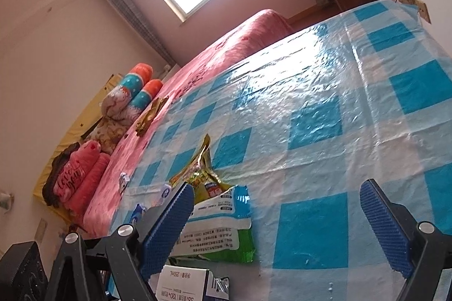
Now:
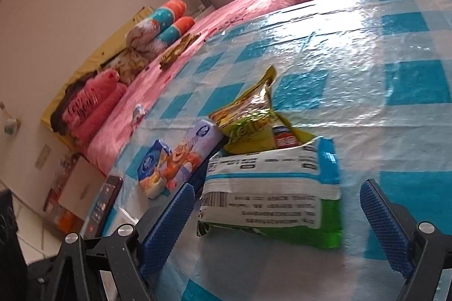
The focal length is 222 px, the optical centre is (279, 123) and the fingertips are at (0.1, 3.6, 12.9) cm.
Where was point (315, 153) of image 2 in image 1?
[230, 198]
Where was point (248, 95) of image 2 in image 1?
[192, 161]
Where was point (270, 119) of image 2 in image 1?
[202, 179]
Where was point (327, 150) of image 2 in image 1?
[241, 195]
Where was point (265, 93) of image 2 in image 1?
[200, 158]
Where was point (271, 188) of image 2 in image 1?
[203, 226]
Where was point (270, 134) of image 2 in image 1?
[204, 190]
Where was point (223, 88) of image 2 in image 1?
[181, 155]
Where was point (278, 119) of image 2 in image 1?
[208, 178]
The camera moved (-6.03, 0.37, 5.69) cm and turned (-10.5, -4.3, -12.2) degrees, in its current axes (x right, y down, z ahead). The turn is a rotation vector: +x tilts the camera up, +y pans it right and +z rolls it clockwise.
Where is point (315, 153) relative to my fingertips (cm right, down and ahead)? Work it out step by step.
Same point in image 1: (230, 198)
Lens distortion: small
Without the rotation = (230, 198) rotated by (10.5, 4.3, 12.2) degrees = (239, 145)
Parallax in x = 239 - 315 = -76 px
Pixels from centre = 239 - 279 = -40 px
Depth = (focal length * move right - pixels from centre * move ahead) / parallax = (222 * (-6.03) - (-40) * 5.69) / (-76) = (-1338.66 - (-227.6)) / (-76) = -1111.06 / (-76) = 14.6 cm
Right of the camera = (x - centre x) * depth / focal length = (315 - 279) * 14.6 / 222 = 2.4 cm
Down from the camera = (y - centre y) * depth / focal length = (153 - 123) * 14.6 / 222 = 2.0 cm
From the fingertips = (right, down, depth) - fingertips = (2.4, 2.0, 14.6) - (0.1, 3.6, 12.9) = (2.3, -1.6, 1.7) cm
Is that point where the fingertips would close? no
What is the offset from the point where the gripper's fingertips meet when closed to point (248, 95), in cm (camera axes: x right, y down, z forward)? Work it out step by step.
Same point in image 1: (192, 161)
Lens distortion: too large to triangulate
Estimated depth ≈ 21.0 cm
Right of the camera = (x - centre x) * depth / focal length = (248 - 279) * 21.0 / 222 = -2.9 cm
Down from the camera = (y - centre y) * depth / focal length = (95 - 123) * 21.0 / 222 = -2.6 cm
From the fingertips = (right, down, depth) - fingertips = (-2.9, -2.6, 21.0) - (0.1, 3.6, 12.9) = (-3.0, -6.2, 8.1) cm
Is that point where the fingertips would close? no
